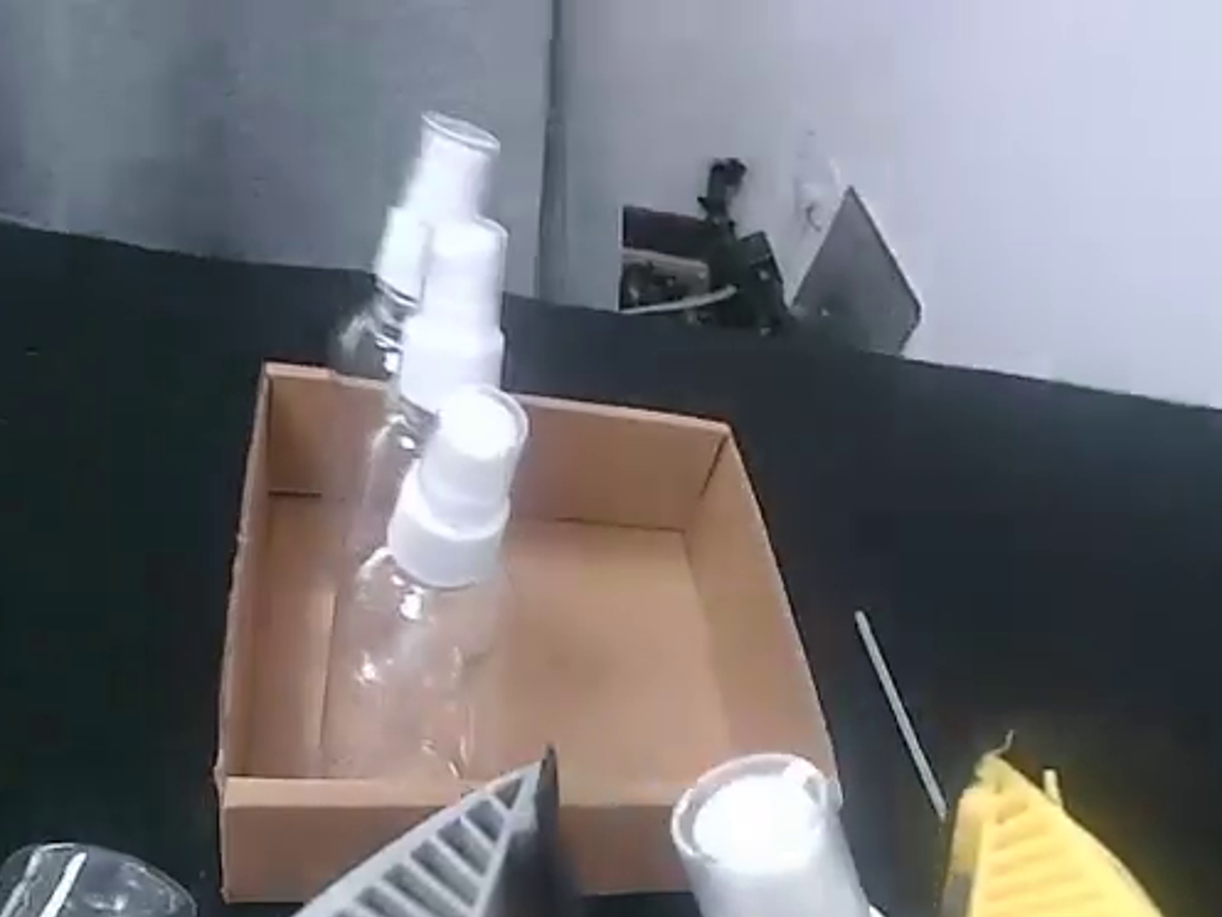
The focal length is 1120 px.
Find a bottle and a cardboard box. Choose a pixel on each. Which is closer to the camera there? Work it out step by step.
Bottle: pixel (420, 610), depth ≈ 26.5 cm
Cardboard box: pixel (651, 659), depth ≈ 38.3 cm
Depths: 26.5 < 38.3
Answer: bottle
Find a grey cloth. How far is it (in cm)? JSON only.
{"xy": [240, 129], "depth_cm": 63.7}
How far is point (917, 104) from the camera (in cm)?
127.4
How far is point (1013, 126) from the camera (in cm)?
113.1
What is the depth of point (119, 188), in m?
0.645
